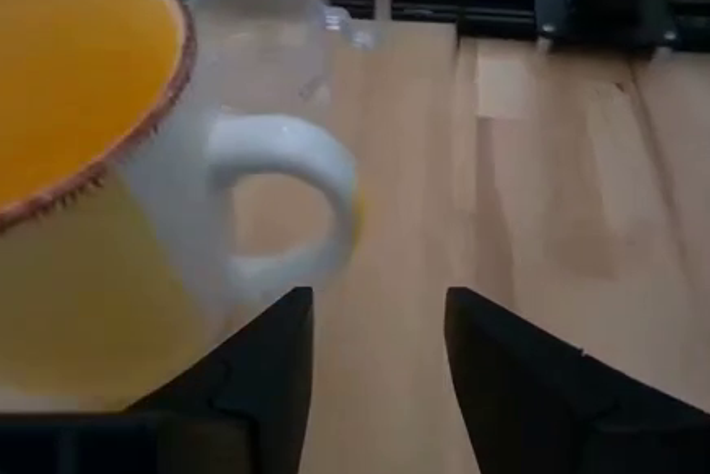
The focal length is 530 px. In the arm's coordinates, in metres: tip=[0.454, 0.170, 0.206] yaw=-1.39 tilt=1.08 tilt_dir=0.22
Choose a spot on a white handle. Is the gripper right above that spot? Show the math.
White handle: pixel (305, 206)
Going straight down, the gripper lands: below the image
Gap right in the image ≈ -0.052 m
Gap up in the image ≈ 0.215 m
Image right, in the arm's axes = (cos(yaw), sin(yaw)) = (cos(-1.39), sin(-1.39)) = (0.180, -0.984)
Image up, in the arm's axes = (-sin(yaw), cos(yaw)) = (0.984, 0.180)
Move = gap right × image right + gap up × image up = -0.052 × (0.180, -0.984) + 0.215 × (0.984, 0.180) = (0.202, 0.090) m
Target = tip + move = (0.454, 0.170) + (0.202, 0.090) = (0.656, 0.260) m
Distance to move = √(0.202² + 0.090²) = 0.221 m
Lined up (within 0.02 m)? 0.221 ≥ 0.02, so no
